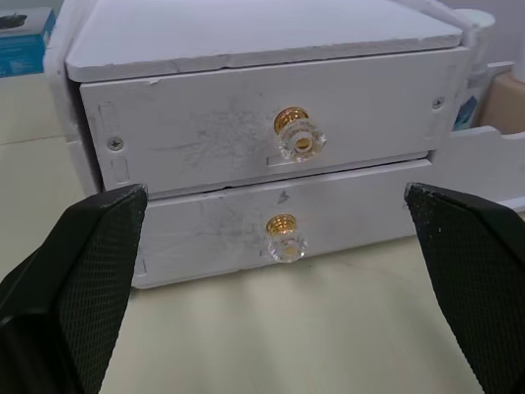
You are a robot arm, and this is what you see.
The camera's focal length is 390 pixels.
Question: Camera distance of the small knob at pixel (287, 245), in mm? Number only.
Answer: 195

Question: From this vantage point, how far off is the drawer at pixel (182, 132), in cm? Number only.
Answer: 15.5

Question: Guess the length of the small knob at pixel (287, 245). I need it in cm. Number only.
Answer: 2.5

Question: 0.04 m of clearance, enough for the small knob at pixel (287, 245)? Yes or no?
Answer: yes

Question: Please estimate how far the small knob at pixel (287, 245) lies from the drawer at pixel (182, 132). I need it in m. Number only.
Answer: 0.082

